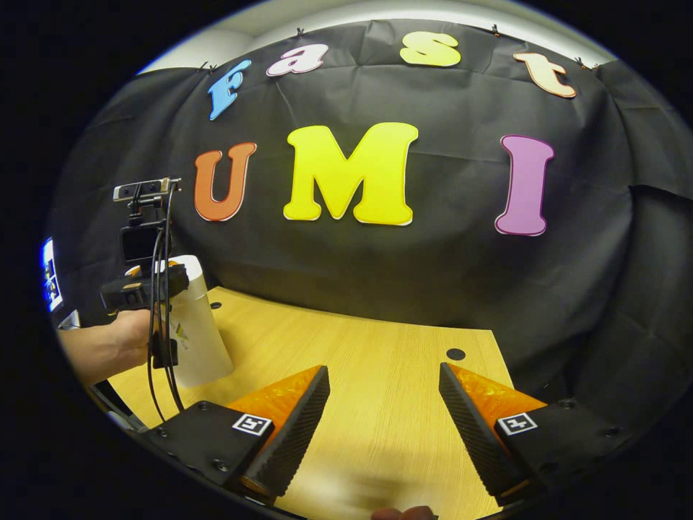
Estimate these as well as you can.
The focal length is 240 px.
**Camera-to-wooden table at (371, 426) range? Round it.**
34 centimetres.

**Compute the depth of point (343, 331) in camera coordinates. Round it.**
68 centimetres.

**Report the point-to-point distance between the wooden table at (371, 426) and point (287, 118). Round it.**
93 centimetres.

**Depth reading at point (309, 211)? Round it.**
63 centimetres.

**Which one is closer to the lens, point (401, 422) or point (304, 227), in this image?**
Point (401, 422).

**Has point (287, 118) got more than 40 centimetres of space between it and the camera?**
Yep.

